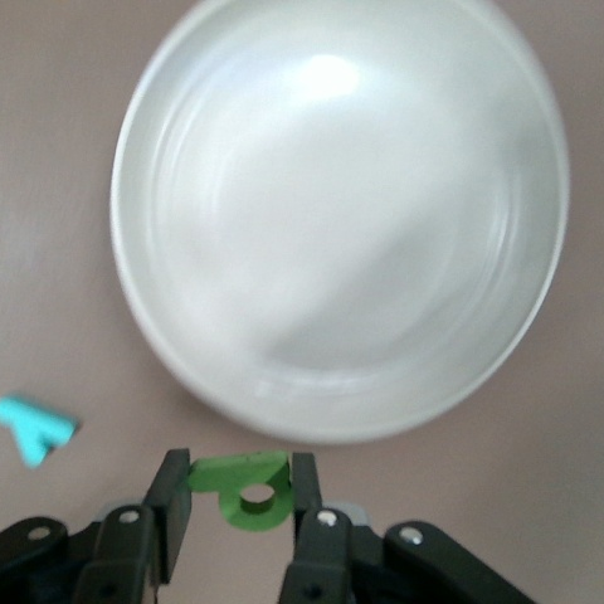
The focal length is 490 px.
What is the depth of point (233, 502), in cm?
15.6
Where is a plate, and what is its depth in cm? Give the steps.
Location: (340, 175)
Opposite edges: (112, 221), (564, 221)
Size in pixels = 564 - 112 = 452 px
Physical size ≈ 19.7 cm
Depth = focal length · physical size / size in pixels = 490 · 19.7 / 452 = 21.4 cm
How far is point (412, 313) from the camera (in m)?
0.24
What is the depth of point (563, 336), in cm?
25.8
